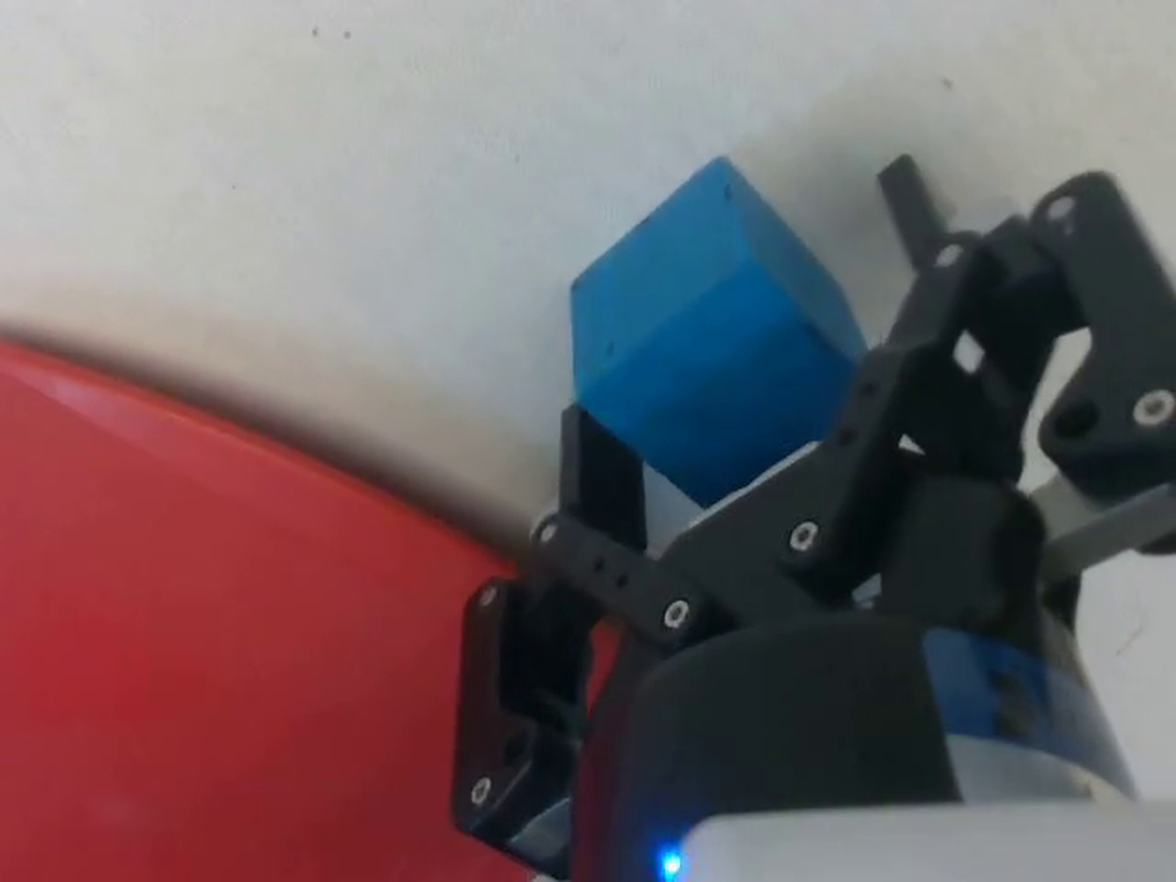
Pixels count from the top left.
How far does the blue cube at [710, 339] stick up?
It's 5 centimeters tall.
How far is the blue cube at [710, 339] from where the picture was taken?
23 centimeters, roughly.
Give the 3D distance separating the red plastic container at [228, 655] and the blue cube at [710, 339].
20 centimeters or so.
